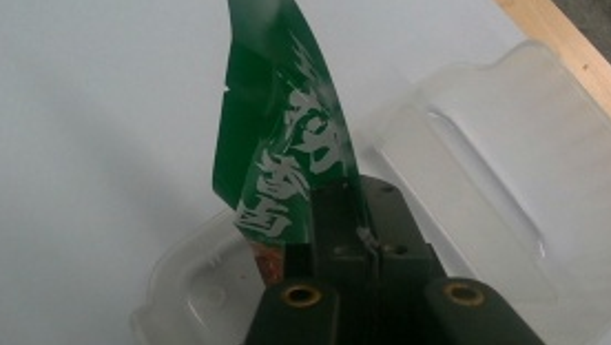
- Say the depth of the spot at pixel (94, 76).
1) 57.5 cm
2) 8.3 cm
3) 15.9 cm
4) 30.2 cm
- 4) 30.2 cm
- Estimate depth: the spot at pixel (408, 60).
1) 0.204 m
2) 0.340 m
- 2) 0.340 m
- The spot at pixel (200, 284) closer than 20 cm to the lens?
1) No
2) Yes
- 1) No
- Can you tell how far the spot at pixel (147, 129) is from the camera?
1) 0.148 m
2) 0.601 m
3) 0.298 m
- 3) 0.298 m
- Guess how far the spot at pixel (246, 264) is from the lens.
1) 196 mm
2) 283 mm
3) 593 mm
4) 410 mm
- 2) 283 mm
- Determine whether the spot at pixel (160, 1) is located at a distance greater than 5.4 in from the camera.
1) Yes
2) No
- 1) Yes
